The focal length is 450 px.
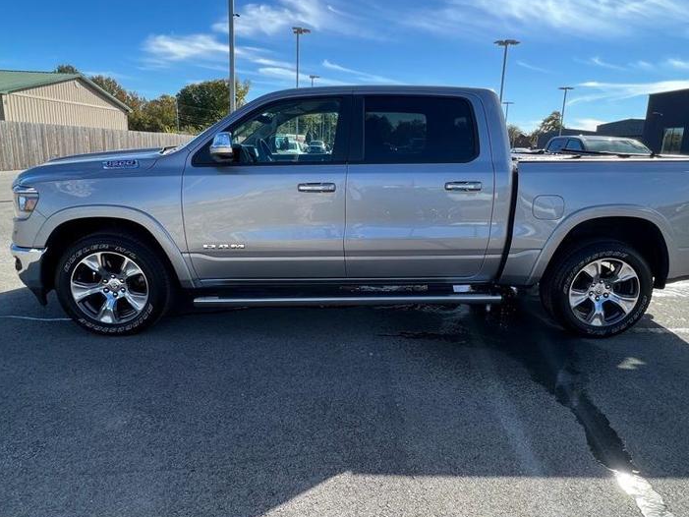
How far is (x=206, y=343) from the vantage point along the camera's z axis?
3853 millimetres

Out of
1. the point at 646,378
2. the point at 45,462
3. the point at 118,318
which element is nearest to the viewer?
the point at 45,462

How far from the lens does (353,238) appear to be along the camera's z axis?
3715mm

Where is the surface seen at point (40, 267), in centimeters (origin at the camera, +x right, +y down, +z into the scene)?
(-252, 7, 384)

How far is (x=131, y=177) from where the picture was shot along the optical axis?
366cm

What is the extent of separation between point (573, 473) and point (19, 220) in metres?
4.36

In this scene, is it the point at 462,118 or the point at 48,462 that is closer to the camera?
the point at 48,462

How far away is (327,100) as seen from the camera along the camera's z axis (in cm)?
376

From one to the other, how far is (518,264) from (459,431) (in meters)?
1.64

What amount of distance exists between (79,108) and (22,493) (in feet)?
126

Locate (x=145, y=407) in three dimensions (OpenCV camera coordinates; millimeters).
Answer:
(-1253, 932, 2974)

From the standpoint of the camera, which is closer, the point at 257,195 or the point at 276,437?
the point at 276,437

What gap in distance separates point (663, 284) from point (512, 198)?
1.65 meters

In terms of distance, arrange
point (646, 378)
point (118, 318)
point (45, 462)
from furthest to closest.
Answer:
point (118, 318), point (646, 378), point (45, 462)

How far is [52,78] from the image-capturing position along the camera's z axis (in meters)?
30.8

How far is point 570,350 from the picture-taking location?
3.76 m

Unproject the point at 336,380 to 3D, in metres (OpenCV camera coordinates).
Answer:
(-0.05, 0.86, 3.27)

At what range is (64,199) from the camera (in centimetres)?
368

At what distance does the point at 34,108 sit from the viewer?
29.0 metres

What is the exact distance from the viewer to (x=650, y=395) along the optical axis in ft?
10.2

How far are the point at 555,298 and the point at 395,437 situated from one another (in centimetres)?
203

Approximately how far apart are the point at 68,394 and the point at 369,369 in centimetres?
203
